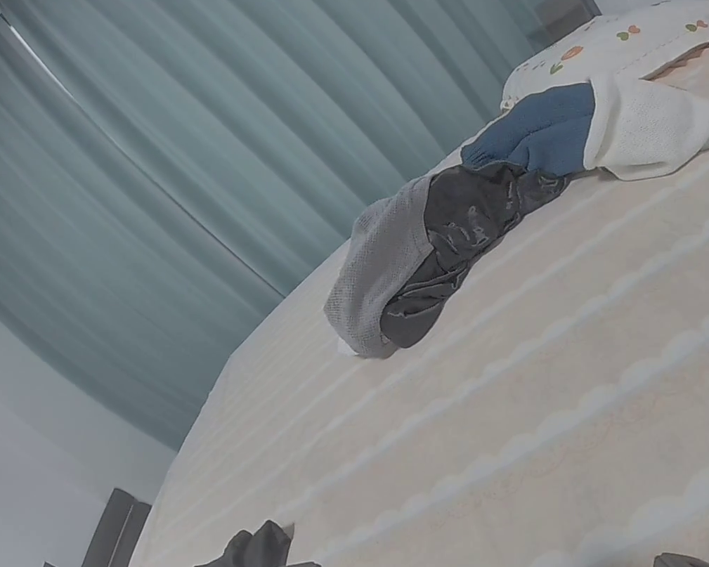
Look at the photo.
What's the length of the vector from the point at [653, 263] to the point at [595, 559]?
A) 10 centimeters
B) 20 centimeters
C) 40 centimeters
D) 5 centimeters

B

How far apart are the point at [379, 345] and the point at [380, 57] in real space, point to point?
A) 29 centimeters
B) 136 centimeters
C) 63 centimeters

B

How far does the point at [527, 215] lie from the point of view of this shot?
A) 71 centimeters
B) 41 centimeters
C) 222 centimeters
D) 126 centimeters

B

